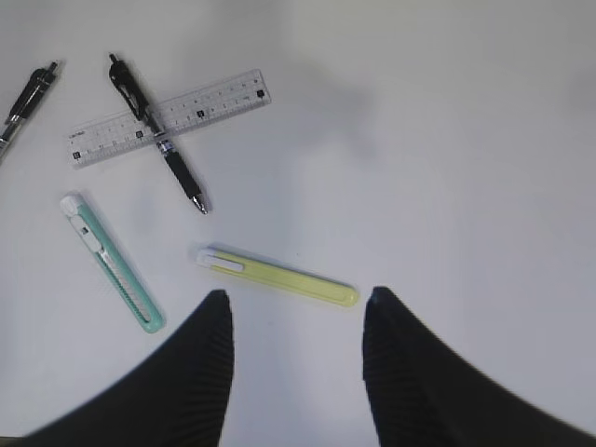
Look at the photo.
Give the along-axis distance from the fingertip plane to the green knife seen at x=112, y=264. In inches, please. Leave out the unit. -> 9
whats the distance to the yellow knife seen at x=277, y=277 from the gripper fingers
In inches, please. Leave out the unit. -> 9
For the next grasp on the ruler seen at x=172, y=116, shift left or shift right? -> left
What's the camera's distance to the ruler seen at x=172, y=116? In inches, please. Leave out the unit. -> 14
